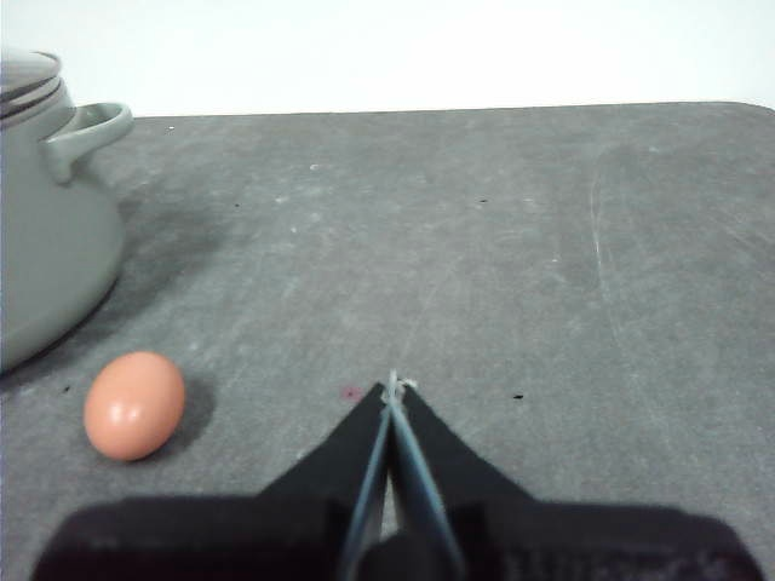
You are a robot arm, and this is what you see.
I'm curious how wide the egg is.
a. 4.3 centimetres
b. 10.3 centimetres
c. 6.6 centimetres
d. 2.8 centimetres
a
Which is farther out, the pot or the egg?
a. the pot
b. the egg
a
